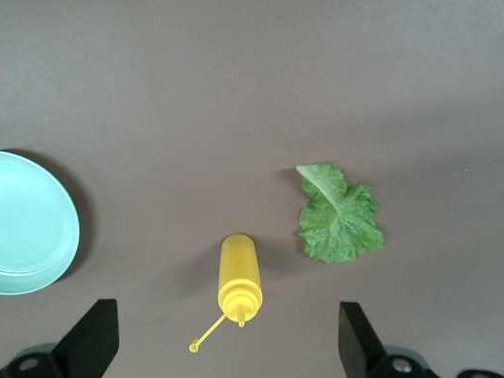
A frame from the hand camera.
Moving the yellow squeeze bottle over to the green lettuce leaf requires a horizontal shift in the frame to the right.
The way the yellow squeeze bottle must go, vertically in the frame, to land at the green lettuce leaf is up.
